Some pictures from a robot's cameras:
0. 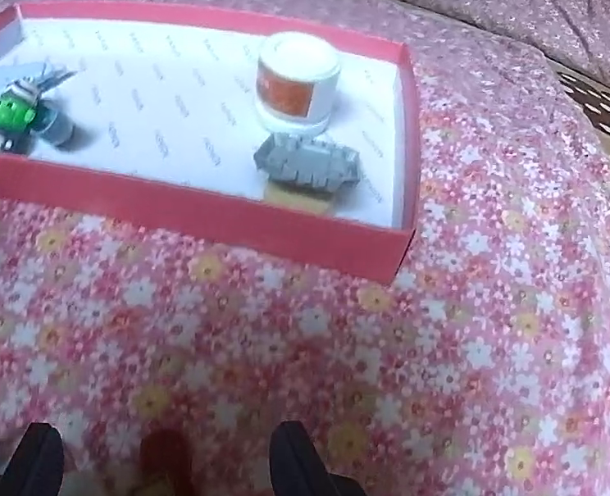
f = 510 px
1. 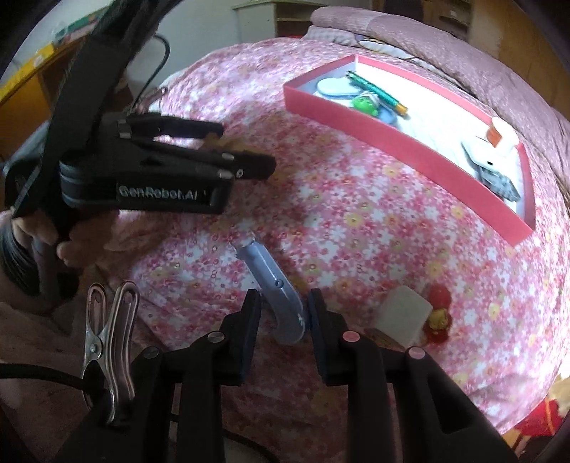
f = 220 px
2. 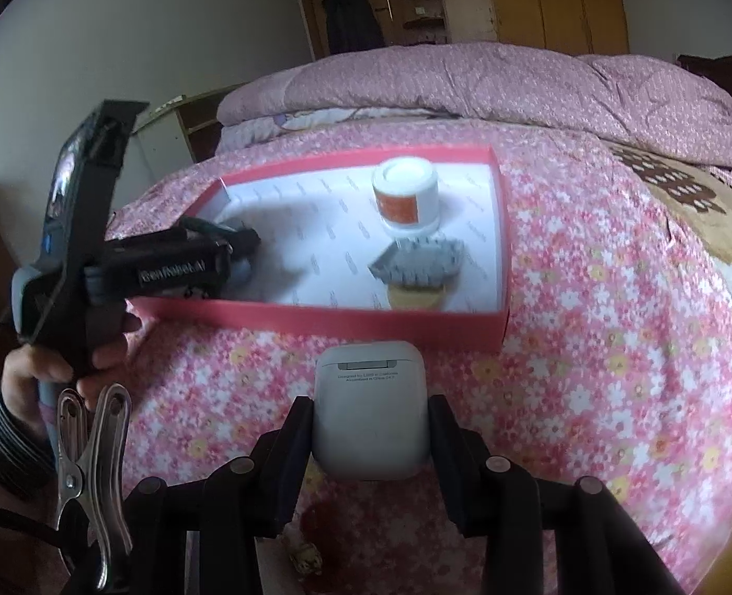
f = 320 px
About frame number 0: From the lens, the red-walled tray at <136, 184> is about 19 centimeters away.
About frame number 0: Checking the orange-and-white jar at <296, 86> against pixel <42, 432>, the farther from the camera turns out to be the orange-and-white jar at <296, 86>.
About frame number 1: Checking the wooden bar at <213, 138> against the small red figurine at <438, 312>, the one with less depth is the small red figurine.
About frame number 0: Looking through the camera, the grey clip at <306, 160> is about 23 centimeters away.
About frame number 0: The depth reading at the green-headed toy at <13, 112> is 22 centimeters.
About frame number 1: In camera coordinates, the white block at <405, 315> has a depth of 10 centimeters.
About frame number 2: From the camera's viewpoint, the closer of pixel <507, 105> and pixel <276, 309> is pixel <276, 309>.
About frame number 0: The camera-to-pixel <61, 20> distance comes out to 31 centimeters.
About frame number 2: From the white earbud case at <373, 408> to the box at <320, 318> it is 6 centimeters.
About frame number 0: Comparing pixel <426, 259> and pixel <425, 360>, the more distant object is pixel <426, 259>.
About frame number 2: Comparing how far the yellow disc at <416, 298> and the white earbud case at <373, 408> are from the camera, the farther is the yellow disc.
